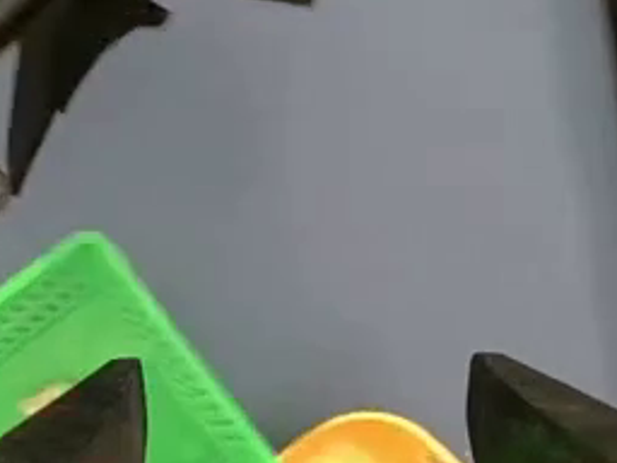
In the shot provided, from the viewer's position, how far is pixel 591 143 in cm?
35.8

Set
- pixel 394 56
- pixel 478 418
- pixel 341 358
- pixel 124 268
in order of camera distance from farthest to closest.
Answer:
1. pixel 394 56
2. pixel 341 358
3. pixel 124 268
4. pixel 478 418

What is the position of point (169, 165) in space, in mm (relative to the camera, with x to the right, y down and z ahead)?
(-59, -28, 330)

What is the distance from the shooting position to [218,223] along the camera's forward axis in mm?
329

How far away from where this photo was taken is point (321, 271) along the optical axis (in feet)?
1.091

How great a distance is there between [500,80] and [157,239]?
0.164 m

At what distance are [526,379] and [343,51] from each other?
0.269m

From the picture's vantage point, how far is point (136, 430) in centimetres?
9.2

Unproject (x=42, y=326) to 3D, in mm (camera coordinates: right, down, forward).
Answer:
(-105, 37, 300)

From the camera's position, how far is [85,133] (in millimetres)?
327

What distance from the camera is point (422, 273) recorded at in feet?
1.110

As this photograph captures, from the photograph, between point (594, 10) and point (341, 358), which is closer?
point (341, 358)

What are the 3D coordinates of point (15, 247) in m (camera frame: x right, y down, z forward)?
(-0.121, 0.006, 0.316)

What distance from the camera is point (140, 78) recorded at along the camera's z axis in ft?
1.097

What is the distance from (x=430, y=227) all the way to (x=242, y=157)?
85 mm

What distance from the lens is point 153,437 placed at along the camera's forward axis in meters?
0.310

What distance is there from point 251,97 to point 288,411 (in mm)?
133

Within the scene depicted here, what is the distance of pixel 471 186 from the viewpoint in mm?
347

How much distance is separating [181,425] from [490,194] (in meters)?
0.163

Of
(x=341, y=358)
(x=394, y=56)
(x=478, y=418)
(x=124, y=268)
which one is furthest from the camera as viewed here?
(x=394, y=56)

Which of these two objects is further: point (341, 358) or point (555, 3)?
point (555, 3)

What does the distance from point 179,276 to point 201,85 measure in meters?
0.082
